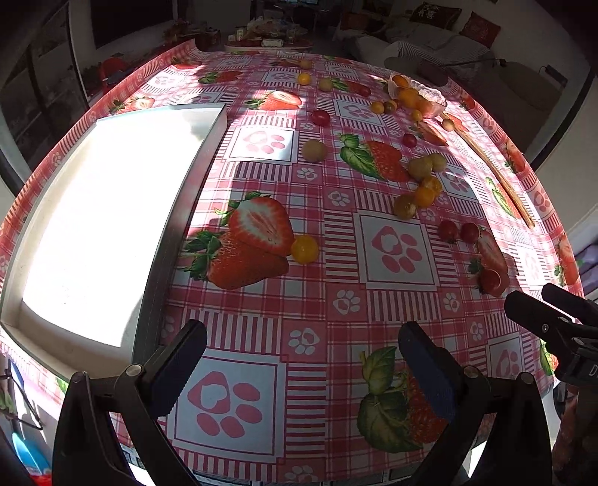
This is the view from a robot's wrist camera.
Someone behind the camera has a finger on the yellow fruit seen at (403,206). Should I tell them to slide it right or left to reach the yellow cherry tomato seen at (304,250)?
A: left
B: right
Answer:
A
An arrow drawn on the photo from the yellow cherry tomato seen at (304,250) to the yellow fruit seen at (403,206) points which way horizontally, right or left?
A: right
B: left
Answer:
A
